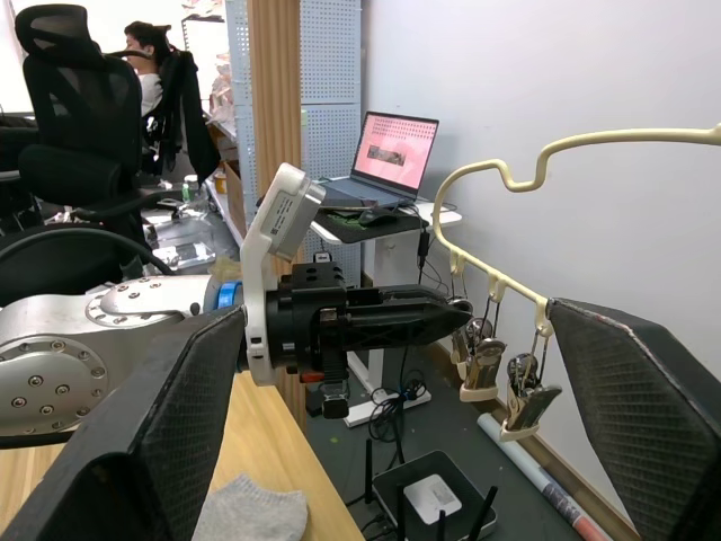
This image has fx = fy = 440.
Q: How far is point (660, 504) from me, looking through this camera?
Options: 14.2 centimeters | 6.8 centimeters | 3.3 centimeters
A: 6.8 centimeters
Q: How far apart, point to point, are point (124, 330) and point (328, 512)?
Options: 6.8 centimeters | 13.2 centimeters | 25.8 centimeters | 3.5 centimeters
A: 25.8 centimeters
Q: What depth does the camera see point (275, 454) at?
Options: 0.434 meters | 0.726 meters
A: 0.434 meters
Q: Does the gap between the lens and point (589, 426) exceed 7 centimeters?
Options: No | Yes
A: Yes
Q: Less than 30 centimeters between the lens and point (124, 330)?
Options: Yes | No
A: Yes
